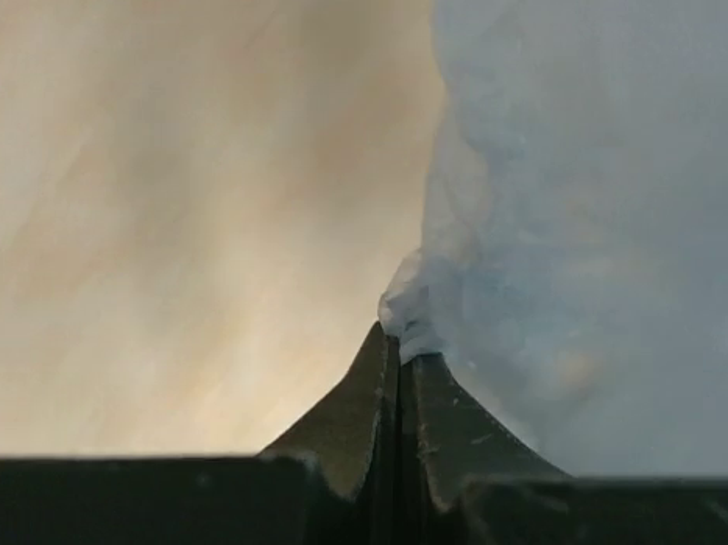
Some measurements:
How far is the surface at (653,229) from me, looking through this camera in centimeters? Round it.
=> about 25 cm
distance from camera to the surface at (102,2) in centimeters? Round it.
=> about 29 cm
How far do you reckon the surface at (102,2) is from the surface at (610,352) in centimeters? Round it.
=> about 25 cm
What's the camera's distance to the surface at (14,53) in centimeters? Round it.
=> about 27 cm
